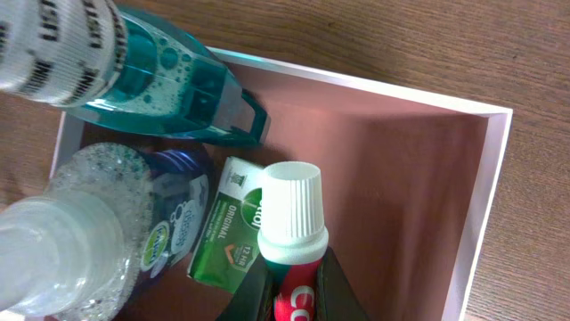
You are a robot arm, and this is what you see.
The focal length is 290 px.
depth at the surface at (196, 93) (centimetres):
9
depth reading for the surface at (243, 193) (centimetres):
19
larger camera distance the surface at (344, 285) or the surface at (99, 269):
surface at (99, 269)
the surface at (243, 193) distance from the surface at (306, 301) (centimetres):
11
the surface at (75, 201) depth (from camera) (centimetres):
10
